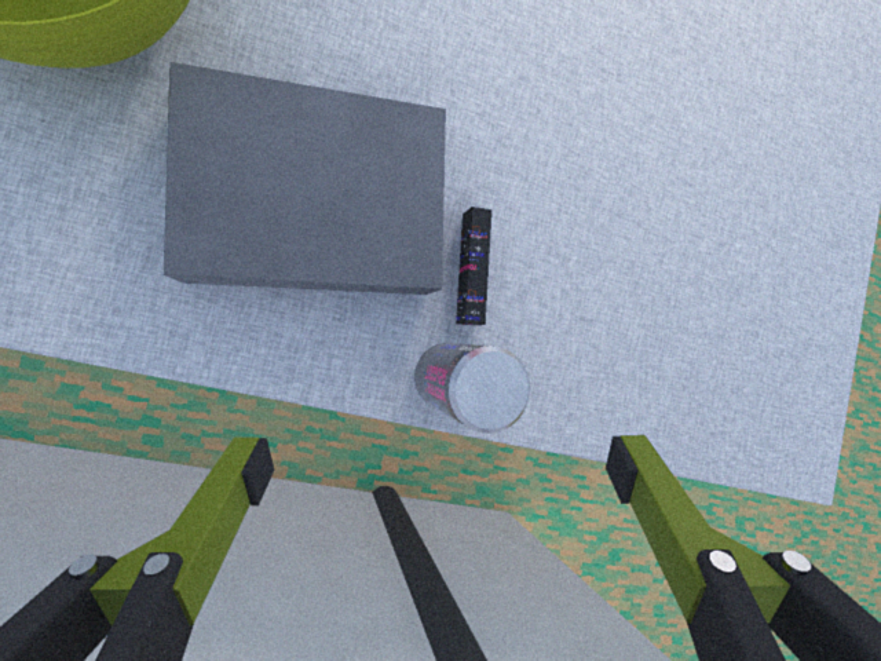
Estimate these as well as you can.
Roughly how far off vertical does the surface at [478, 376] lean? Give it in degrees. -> 90 deg.
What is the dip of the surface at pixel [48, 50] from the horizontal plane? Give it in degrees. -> 81 deg.
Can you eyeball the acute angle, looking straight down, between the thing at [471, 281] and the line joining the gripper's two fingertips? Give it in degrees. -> 86 deg.
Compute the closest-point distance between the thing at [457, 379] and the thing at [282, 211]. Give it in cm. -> 5.0 cm.
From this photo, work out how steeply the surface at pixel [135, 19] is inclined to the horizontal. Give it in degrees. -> 83 deg.
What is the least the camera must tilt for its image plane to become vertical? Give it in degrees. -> 74 deg.
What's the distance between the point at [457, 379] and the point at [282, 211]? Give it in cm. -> 19.2 cm.
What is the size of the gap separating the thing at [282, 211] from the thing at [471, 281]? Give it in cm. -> 3.2 cm.
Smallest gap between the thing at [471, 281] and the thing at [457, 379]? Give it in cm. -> 2.0 cm.
